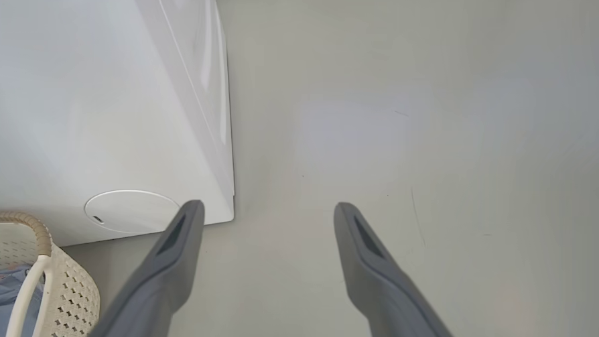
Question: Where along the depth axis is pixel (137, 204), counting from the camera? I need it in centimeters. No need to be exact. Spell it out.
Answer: Thirty-four centimetres

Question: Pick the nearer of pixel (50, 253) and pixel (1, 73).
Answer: Pixel (1, 73)

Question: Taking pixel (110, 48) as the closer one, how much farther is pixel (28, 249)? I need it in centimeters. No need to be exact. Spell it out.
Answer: Sixteen centimetres

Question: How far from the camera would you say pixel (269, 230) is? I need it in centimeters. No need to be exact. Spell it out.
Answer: Forty-two centimetres

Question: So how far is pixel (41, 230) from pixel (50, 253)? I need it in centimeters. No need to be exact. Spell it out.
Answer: Three centimetres

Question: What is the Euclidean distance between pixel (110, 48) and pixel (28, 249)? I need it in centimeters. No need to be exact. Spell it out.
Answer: Thirty centimetres

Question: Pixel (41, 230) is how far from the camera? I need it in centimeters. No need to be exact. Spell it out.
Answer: Twenty-nine centimetres

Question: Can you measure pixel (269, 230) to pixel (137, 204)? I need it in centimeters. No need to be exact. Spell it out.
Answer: Sixteen centimetres

